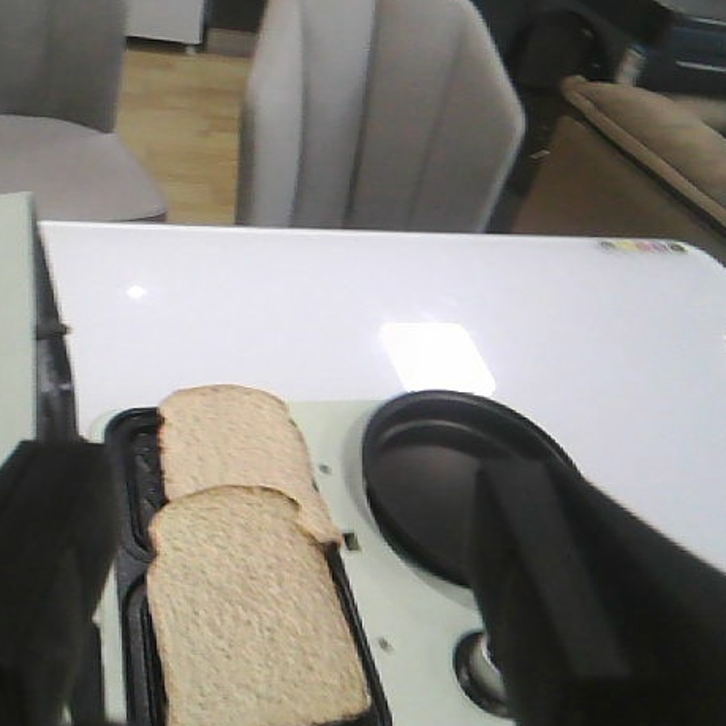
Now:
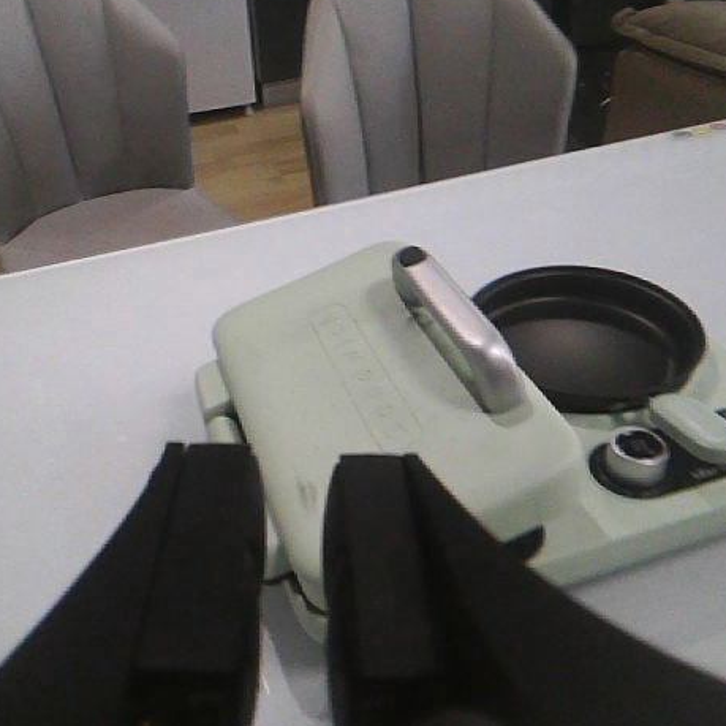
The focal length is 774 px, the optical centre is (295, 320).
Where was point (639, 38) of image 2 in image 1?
[584, 111]
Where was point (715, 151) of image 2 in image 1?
[632, 272]
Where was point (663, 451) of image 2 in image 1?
hidden
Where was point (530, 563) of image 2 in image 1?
out of view
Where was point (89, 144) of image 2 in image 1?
[7, 57]
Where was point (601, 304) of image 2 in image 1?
[497, 441]
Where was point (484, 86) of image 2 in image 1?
[432, 125]
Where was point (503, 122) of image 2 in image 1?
[441, 166]
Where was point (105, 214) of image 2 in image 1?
[7, 138]
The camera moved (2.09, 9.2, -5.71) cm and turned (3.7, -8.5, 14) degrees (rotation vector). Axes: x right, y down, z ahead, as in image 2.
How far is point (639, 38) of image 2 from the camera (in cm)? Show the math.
Same point in image 1: (584, 111)
Lens distortion: small
Corrected for the turn = (584, 111) rotated by (-3.7, 8.5, -14) degrees = (658, 71)
Shift in y = 71 − 38 = 33 px
Pixels from centre = 71 − 320 = -249 px
Depth = (focal length × move down − pixels from centre × move ahead) ÷ shift = (774 × 9.2 − (-249) × (-5.71)) ÷ 33 = (7120.8 − 1421.79) ÷ 33 = 5699.01 ÷ 33 = 172.7 cm
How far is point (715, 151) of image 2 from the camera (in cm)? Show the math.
Same point in image 1: (632, 272)
Lens distortion: small
Corrected for the turn = (632, 272) rotated by (-3.7, 8.5, -14) degrees = (758, 219)
Shift in y = 219 − 151 = 68 px
Pixels from centre = 219 − 320 = -101 px
Depth = (focal length × move down − pixels from centre × move ahead) ÷ shift = (774 × 9.2 − (-101) × (-5.71)) ÷ 68 = (7120.8 − 576.71) ÷ 68 = 6544.09 ÷ 68 = 96.2 cm
